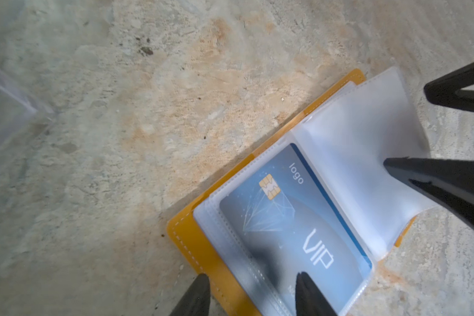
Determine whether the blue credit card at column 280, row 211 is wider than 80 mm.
No
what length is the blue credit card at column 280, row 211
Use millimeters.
87 mm
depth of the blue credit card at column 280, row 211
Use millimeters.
113 mm
